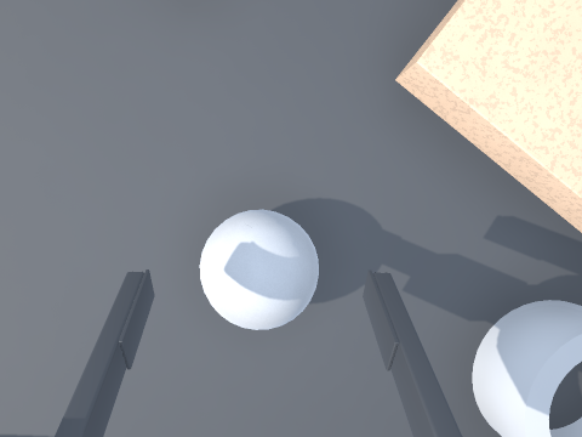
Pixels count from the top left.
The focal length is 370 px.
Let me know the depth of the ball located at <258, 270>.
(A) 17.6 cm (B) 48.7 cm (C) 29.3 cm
A
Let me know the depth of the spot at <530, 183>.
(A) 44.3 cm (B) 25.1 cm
B
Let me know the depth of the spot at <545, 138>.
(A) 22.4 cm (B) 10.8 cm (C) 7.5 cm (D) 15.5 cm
A
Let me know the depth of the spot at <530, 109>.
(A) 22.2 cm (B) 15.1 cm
A
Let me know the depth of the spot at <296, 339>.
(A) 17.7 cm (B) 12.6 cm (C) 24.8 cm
C
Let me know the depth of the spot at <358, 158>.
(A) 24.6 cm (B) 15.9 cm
A
